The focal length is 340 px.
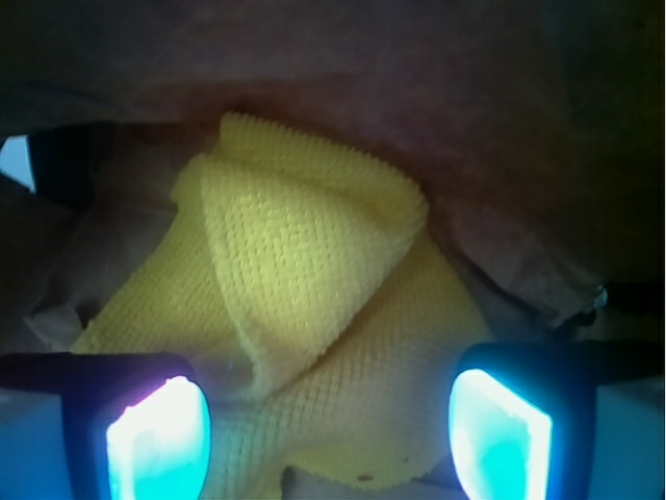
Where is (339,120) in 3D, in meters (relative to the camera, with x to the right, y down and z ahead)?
(0.005, -0.029, 0.074)

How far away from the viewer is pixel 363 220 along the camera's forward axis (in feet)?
0.239

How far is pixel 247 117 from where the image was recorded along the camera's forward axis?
8.0 centimetres

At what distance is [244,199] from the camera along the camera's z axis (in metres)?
0.073

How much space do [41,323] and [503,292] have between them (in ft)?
0.384

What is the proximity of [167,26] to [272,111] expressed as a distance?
0.028 metres

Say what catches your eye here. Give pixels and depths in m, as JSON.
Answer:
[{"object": "yellow cloth", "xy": [302, 303], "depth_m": 0.071}]

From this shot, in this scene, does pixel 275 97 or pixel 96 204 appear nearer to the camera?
pixel 275 97

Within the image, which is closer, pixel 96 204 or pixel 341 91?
pixel 341 91

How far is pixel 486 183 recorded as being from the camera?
3.03 inches

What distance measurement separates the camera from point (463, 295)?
0.088 meters

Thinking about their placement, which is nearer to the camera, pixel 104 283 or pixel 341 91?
pixel 341 91

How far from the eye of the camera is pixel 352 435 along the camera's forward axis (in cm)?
7.3

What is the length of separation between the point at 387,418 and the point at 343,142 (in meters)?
0.063

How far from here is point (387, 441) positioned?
0.247 ft

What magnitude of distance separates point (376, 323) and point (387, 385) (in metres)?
0.014

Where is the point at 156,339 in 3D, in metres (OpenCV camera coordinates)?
(-0.041, 0.022, 0.087)

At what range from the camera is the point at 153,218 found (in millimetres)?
97
